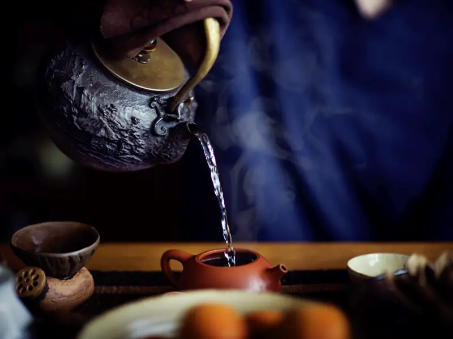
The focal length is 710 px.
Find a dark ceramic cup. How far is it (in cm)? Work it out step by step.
Pixel: (56, 246)
Endpoints: (12, 247), (97, 246)
Apparent size = √((97 − 12)² + (247 − 246)²) = 85 px
Physical size ≈ 8.5 cm
Depth = focal length × physical size ÷ apparent size = 710 × 8.5 ÷ 85 = 71.0 cm
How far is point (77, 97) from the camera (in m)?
0.67
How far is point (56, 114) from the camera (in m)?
0.69
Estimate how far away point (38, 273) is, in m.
0.64
